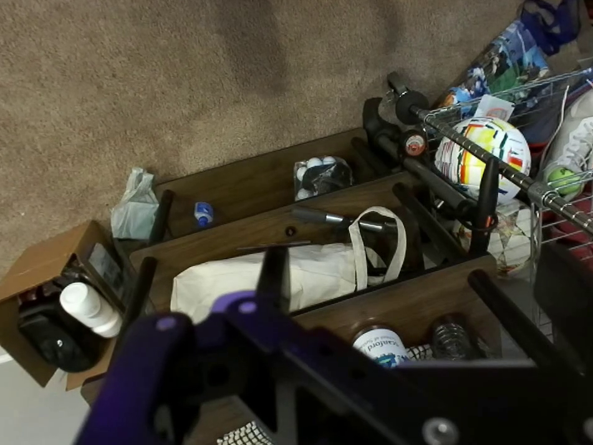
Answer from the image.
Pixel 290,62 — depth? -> 119.8 centimetres
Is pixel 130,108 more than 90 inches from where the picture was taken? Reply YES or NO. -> NO
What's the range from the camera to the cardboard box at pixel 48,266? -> 115.2 centimetres
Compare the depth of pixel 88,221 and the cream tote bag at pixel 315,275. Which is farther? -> pixel 88,221
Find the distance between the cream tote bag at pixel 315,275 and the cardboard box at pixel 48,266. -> 69.9 centimetres
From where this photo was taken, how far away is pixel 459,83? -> 125.2 centimetres
